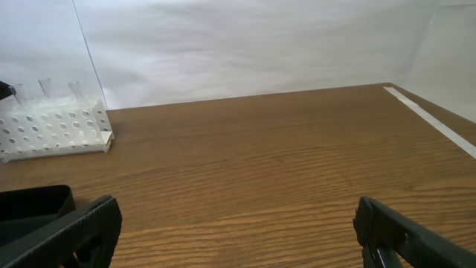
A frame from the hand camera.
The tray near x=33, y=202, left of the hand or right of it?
left
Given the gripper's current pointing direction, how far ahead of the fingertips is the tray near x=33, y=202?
124 mm
